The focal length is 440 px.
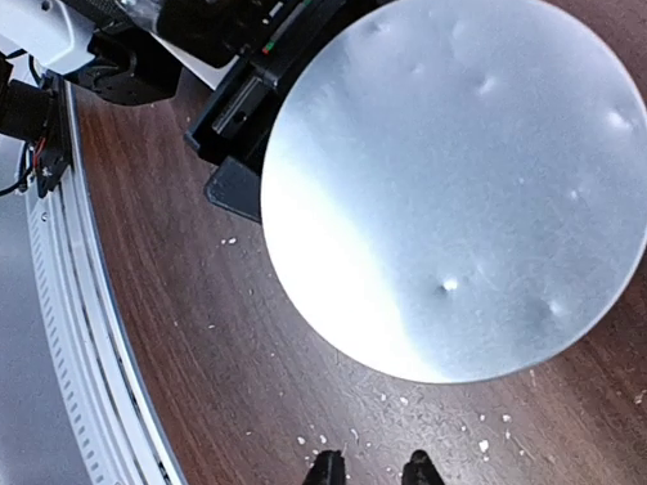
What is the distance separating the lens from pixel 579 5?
0.512 ft

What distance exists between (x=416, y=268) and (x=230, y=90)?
118 millimetres

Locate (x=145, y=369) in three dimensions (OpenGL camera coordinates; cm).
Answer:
(-12.5, -8.8, -27.9)

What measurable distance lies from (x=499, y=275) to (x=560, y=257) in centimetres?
1.1

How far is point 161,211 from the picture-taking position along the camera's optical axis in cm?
28.8

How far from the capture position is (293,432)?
0.21 meters

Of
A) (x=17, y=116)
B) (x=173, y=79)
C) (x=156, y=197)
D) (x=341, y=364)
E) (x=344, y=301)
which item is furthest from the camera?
(x=17, y=116)

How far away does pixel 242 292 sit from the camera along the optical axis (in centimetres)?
23.8

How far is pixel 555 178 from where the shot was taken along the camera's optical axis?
0.07m

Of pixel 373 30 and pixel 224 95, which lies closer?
pixel 373 30

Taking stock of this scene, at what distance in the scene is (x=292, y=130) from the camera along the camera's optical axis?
3.84 inches

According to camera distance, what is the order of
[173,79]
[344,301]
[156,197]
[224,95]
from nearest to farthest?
1. [344,301]
2. [224,95]
3. [173,79]
4. [156,197]

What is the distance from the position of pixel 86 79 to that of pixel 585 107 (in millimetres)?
273

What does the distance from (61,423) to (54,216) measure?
202mm

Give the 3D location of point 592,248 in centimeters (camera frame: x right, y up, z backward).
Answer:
(4.5, -0.1, -6.4)

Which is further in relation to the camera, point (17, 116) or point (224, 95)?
point (17, 116)

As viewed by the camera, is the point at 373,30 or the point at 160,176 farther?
the point at 160,176

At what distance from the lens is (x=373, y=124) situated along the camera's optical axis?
88 mm

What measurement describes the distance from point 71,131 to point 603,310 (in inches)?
18.75

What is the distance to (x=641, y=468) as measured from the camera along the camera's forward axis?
12.2 cm

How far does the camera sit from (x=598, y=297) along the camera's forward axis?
6.2 centimetres

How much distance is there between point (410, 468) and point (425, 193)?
0.06 meters

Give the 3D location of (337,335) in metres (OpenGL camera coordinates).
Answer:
(0.003, -0.018, -0.083)
